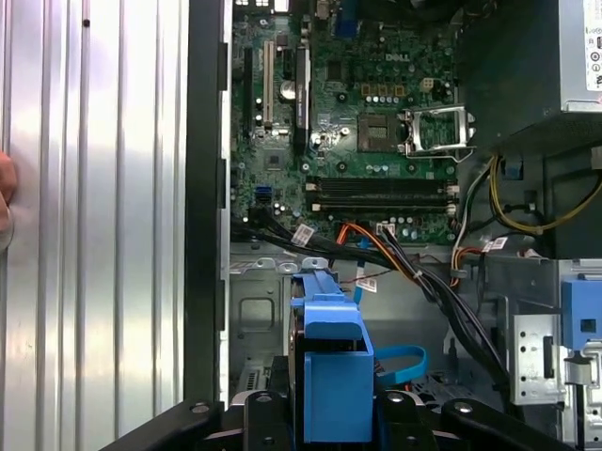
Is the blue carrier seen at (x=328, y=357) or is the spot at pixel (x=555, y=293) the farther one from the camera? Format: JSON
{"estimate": "spot at pixel (x=555, y=293)"}

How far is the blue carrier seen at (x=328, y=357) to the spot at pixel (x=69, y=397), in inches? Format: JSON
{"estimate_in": 15.5}

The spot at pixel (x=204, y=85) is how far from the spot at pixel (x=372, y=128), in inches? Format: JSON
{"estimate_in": 8.5}

